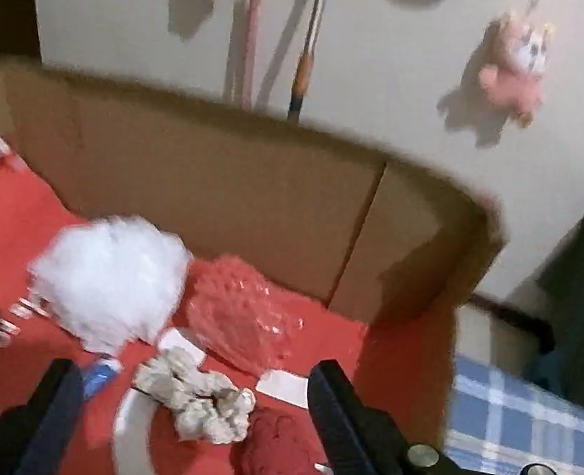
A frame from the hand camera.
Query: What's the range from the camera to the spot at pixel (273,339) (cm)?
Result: Roughly 25.3 cm from the viewpoint.
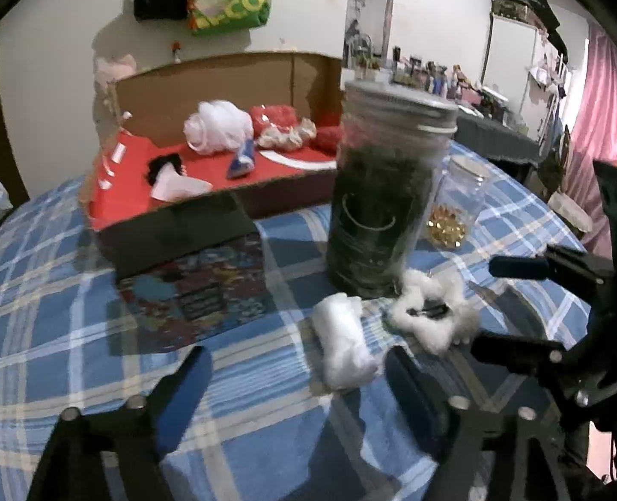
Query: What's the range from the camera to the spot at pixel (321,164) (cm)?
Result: Roughly 31.1 cm from the viewpoint.
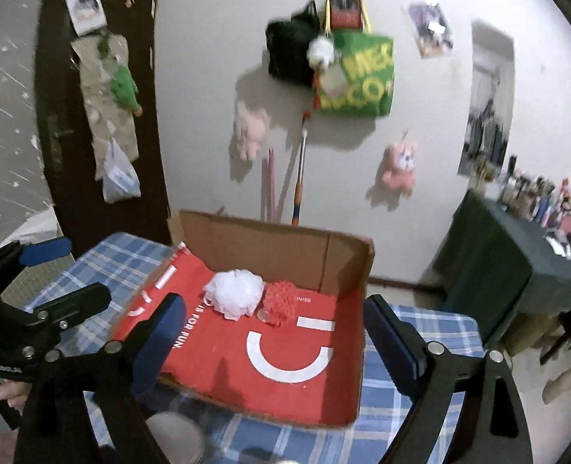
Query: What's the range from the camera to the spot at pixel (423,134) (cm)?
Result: Roughly 95.9 cm from the viewpoint.
